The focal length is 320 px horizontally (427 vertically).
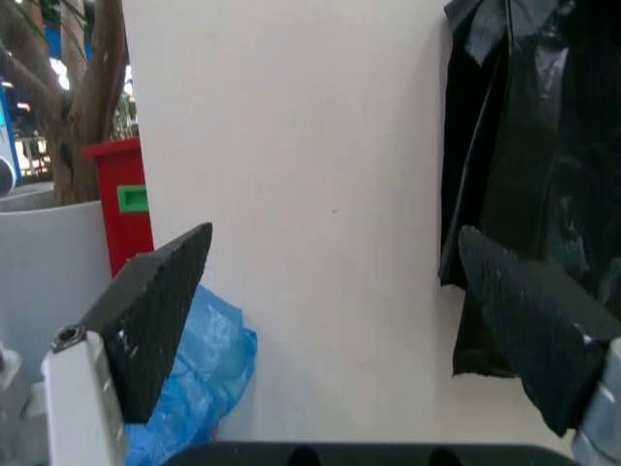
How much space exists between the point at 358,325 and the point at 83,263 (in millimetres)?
610

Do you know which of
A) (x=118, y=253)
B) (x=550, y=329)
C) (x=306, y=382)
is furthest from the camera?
(x=118, y=253)

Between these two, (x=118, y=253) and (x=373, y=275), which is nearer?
(x=373, y=275)

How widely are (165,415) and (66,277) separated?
48.8cm

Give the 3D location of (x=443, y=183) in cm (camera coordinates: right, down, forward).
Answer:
(18.8, -5.1, 43.7)

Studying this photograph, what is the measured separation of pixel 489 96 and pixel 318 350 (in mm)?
353

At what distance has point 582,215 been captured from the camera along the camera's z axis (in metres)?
0.38

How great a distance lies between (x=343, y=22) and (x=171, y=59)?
23.4 centimetres

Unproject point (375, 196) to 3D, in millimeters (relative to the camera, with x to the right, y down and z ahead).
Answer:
(98, -40, 460)

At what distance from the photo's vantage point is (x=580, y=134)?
1.232 feet

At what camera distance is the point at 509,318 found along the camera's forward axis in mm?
95

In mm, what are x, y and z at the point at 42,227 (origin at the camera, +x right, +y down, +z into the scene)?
(-561, -9, 658)

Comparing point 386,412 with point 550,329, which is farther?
point 386,412

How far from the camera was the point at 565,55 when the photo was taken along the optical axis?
1.120 feet

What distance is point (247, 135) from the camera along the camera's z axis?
44.4cm

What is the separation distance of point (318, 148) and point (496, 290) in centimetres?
36.6

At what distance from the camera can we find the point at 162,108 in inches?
17.26

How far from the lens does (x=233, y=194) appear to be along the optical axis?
18.16 inches

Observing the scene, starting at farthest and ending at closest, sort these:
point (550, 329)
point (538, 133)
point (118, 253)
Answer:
1. point (118, 253)
2. point (538, 133)
3. point (550, 329)

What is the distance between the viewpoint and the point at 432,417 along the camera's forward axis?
1.731 ft

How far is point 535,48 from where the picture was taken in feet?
1.11

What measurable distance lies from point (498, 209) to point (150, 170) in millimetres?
458

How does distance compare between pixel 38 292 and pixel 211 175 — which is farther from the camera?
pixel 38 292
